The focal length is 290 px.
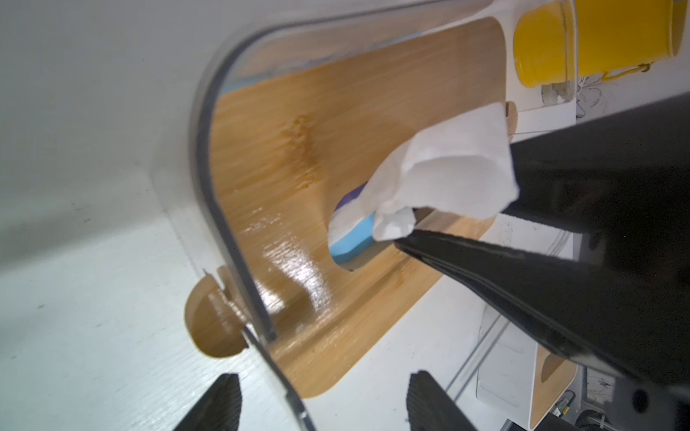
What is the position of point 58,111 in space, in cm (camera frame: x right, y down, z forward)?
(-11.4, -3.9, 10.7)

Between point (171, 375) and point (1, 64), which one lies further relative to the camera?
point (171, 375)

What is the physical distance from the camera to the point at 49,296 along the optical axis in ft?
0.359

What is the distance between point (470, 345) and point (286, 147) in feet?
1.139

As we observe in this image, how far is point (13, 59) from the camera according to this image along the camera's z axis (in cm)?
9.9

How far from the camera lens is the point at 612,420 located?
0.087m

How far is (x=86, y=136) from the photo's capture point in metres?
0.113

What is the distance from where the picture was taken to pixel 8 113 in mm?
99

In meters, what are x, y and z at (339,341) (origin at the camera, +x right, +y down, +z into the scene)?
(-0.003, 0.047, 0.115)

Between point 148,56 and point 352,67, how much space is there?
9.7 centimetres

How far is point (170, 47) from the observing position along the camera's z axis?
0.427ft

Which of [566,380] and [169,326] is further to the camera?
[566,380]

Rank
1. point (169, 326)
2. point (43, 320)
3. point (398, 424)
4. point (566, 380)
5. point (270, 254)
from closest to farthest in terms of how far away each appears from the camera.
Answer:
point (270, 254), point (43, 320), point (169, 326), point (398, 424), point (566, 380)

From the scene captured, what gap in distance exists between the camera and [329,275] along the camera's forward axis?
0.106 metres

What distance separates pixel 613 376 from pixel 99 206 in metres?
0.192

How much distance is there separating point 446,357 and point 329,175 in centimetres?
29.0

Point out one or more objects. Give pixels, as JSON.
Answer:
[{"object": "clear tissue box", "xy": [231, 217]}]

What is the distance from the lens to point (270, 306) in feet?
0.297
